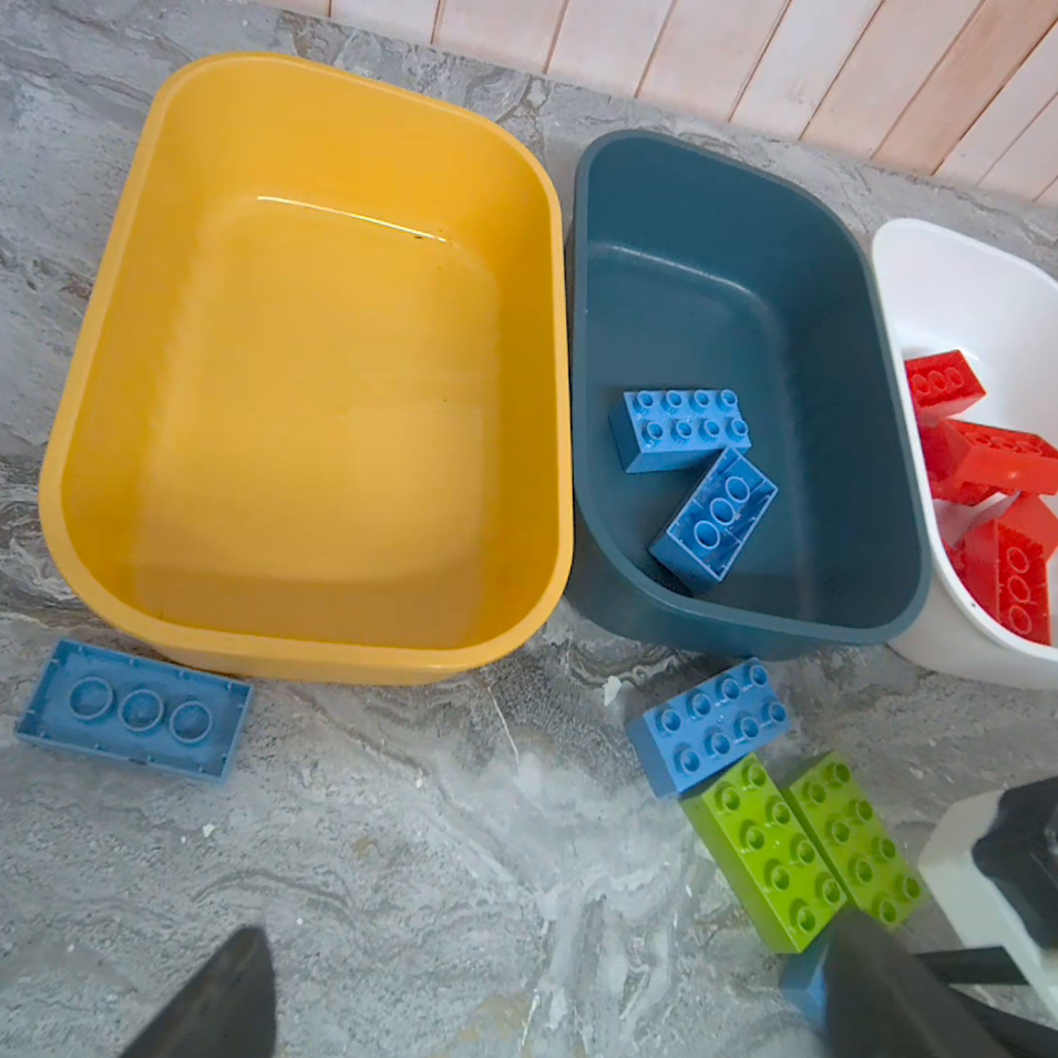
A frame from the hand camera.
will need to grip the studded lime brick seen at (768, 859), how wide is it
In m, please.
Around 0.036 m.

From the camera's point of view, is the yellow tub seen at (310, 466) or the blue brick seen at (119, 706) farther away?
The yellow tub.

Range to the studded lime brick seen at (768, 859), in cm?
Around 29.1 cm.

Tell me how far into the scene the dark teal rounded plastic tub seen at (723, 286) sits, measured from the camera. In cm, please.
Around 43.8 cm.

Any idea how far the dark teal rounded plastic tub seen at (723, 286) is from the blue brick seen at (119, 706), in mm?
Around 364 mm.

